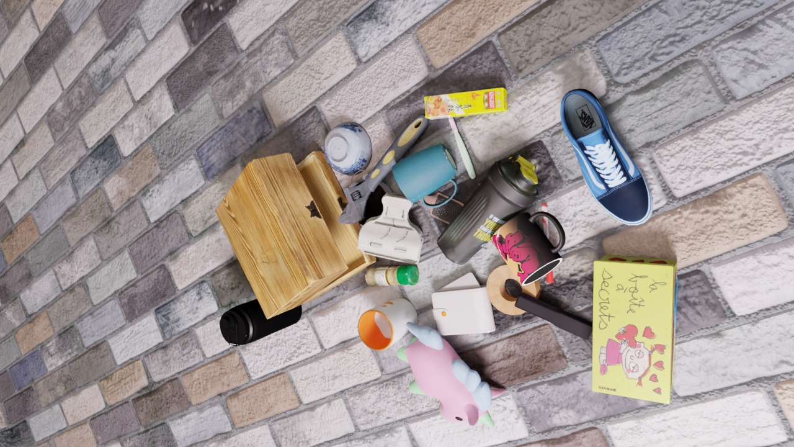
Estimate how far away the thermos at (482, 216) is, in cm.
101.7
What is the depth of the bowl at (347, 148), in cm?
118.1
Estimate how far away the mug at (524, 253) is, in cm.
97.3
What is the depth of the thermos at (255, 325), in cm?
126.7
